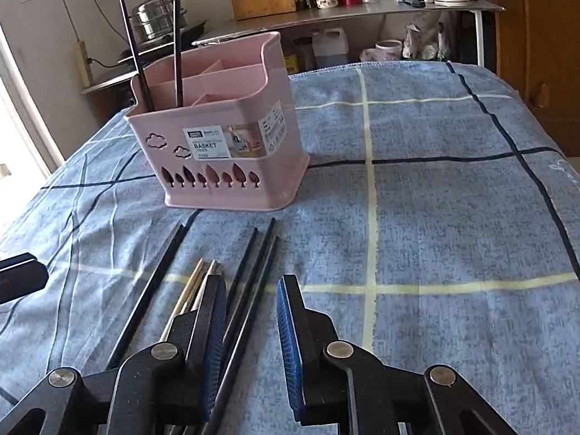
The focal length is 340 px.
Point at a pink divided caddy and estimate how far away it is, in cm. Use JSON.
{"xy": [230, 149], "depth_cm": 28.3}
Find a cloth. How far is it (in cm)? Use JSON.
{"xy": [443, 233], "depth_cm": 21.9}
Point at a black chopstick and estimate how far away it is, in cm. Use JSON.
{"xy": [145, 87], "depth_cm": 32.5}
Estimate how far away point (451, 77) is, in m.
0.42
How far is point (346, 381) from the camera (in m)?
0.07
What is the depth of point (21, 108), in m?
1.22
